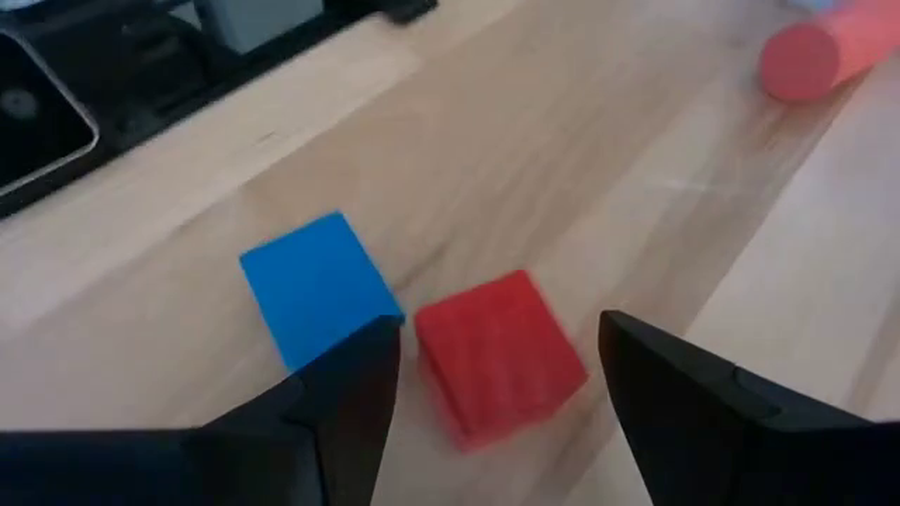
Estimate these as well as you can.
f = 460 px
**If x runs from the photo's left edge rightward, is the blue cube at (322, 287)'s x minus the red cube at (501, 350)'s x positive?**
no

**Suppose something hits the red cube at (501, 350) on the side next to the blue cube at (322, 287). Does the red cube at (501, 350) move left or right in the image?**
right

